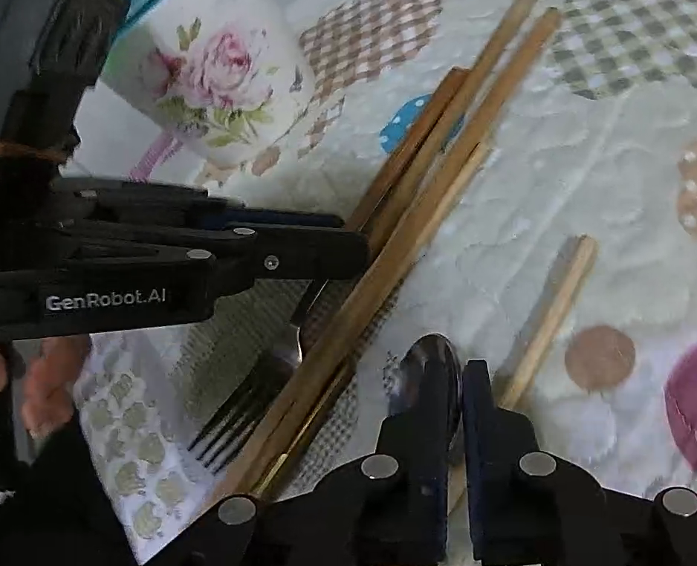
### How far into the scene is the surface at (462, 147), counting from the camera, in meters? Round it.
about 0.18 meters

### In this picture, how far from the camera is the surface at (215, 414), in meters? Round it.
about 0.19 meters

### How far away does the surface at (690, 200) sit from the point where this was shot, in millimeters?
about 120 millimeters

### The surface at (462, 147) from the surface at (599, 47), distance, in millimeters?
about 85 millimeters

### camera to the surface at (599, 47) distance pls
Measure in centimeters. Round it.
about 17 centimeters

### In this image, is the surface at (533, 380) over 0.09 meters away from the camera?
yes

